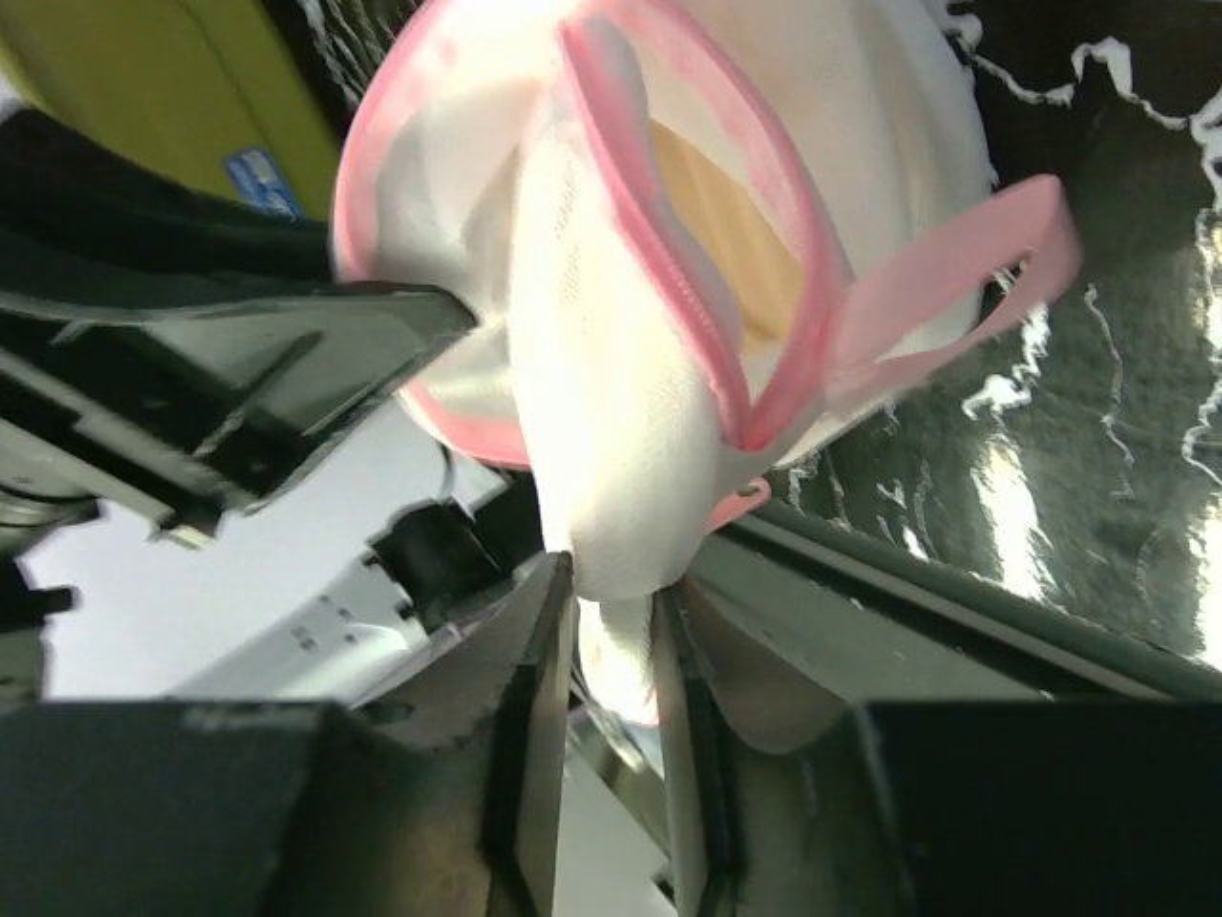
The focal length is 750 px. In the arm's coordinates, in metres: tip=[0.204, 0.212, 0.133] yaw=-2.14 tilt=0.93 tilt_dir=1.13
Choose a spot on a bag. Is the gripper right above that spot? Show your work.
Bag: at (592, 167)
Spot straight below the gripper: (609, 564)
Offset right in the picture ≈ -0.034 m
Offset up in the picture ≈ 0.061 m
Picture right, in the arm's axes = (cos(yaw), sin(yaw)) = (cos(-2.14), sin(-2.14)) = (-0.539, -0.842)
Picture up, in the arm's axes = (-sin(yaw), cos(yaw)) = (0.842, -0.539)
Move = offset right × picture right + offset up × picture up = -0.034 × (-0.539, -0.842) + 0.061 × (0.842, -0.539) = (0.070, -0.004) m
New position = tip + move = (0.204, 0.212) + (0.070, -0.004) = (0.274, 0.208) m
Distance to move = √(0.070² + (-0.004)²) = 0.070 m
Lined up (within 0.02 m)? 0.070 ≥ 0.02, so no
